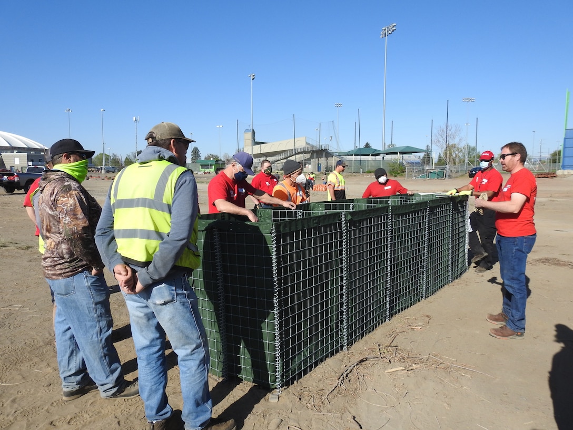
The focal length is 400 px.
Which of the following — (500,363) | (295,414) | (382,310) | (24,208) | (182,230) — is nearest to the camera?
(182,230)

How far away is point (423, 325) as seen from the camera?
4516 mm

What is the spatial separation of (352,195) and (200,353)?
19997 mm

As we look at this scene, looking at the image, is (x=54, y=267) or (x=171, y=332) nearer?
(x=171, y=332)

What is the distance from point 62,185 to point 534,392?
4.00 metres

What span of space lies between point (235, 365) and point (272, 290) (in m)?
0.83

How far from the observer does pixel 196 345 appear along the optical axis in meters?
2.46

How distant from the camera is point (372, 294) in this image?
14.2 feet

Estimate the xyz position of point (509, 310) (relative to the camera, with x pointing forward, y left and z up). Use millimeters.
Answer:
(4277, -2376, -1013)

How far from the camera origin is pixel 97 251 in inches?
118

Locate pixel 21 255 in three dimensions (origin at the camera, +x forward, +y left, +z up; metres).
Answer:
(8.19, 5.40, -0.82)

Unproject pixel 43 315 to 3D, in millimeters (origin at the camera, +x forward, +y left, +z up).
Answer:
(4871, 2942, -1217)

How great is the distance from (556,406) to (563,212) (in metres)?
14.2

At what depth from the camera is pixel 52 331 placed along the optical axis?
441cm

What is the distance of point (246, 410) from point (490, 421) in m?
1.75

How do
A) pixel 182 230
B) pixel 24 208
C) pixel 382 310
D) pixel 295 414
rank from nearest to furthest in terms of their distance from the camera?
pixel 182 230 < pixel 295 414 < pixel 382 310 < pixel 24 208

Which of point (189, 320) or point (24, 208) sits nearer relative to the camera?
point (189, 320)

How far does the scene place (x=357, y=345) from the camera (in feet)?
13.1

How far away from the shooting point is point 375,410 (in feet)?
9.83

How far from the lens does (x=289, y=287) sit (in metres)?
3.17

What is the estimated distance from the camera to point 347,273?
385 centimetres

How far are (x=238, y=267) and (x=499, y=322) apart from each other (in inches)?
127

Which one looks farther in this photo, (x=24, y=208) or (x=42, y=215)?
(x=24, y=208)
